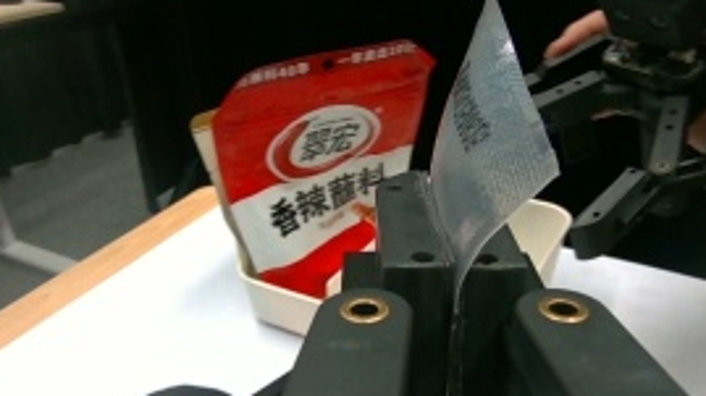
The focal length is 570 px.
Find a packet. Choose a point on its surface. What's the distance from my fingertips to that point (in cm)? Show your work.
Where the fingertips would meet: at (416, 222), depth ~ 10.8 cm
Packet: at (318, 114), depth ~ 39.0 cm
Ahead = object depth - fingertip depth = 39.0 - 10.8 = 28.2 cm
Right of the fingertips ~ -5.4 cm
Down from the fingertips ~ -8.7 cm
Straight-line distance = sqrt(ahead**2 + right**2 + down**2) = sqrt(28.2**2 + (-5.4)**2 + (-8.7)**2) = 30.0 cm
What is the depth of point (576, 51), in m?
0.30
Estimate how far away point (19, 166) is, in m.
2.25
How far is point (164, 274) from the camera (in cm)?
52.9
